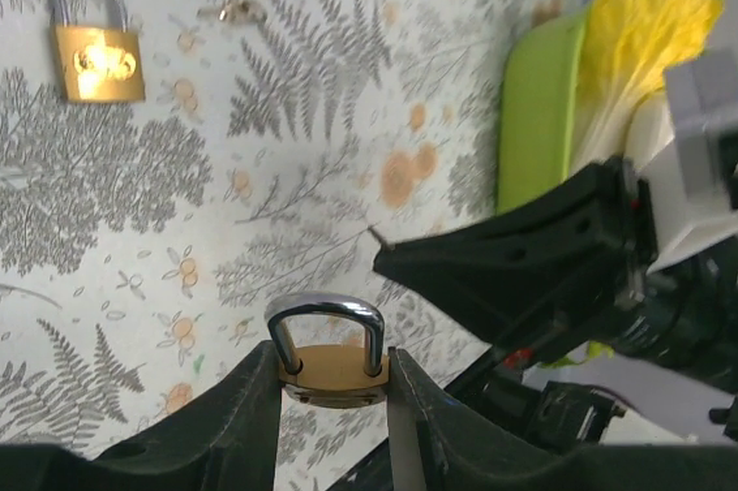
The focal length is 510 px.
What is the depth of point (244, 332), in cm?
33.4
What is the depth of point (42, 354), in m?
0.25
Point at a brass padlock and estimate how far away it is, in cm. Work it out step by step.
Position in the image: (98, 59)
Edges: (57, 45), (136, 34)
Size in the image = √((136 - 57)² + (45 - 34)²) = 80 px
Actual size ≈ 3.6 cm
Distance = focal length × actual size / size in the image = 510 × 3.6 / 80 = 22.9 cm
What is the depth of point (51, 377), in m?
0.25
